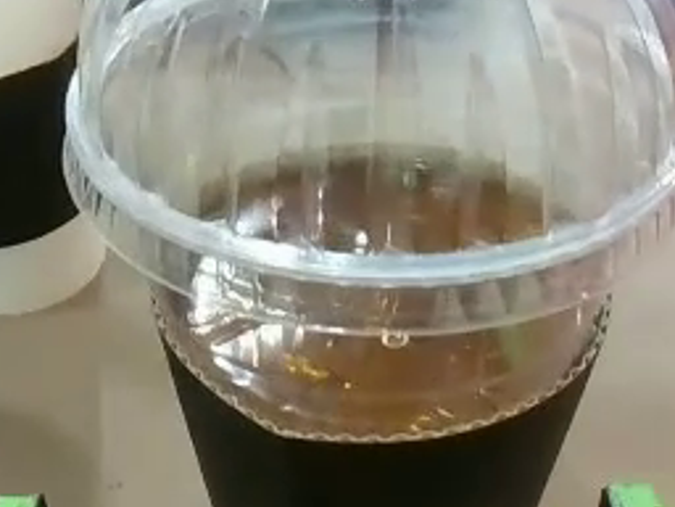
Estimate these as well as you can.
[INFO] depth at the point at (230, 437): 14 cm
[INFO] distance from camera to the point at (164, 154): 11 cm
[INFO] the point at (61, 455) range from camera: 26 cm
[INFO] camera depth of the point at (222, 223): 11 cm
